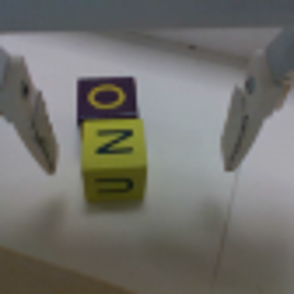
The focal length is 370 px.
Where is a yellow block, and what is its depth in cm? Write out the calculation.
Position in the image: (113, 152)
Endpoints: (113, 120), (113, 197)
Apparent span = 197 − 120 = 77 px
Physical span ≈ 4.3 cm
Distance from the camera = focal length × physical span ÷ apparent span = 370 × 4.3 ÷ 77 = 20.7 cm
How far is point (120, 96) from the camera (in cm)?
21.7
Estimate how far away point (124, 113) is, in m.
0.21
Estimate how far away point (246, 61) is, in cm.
29.2
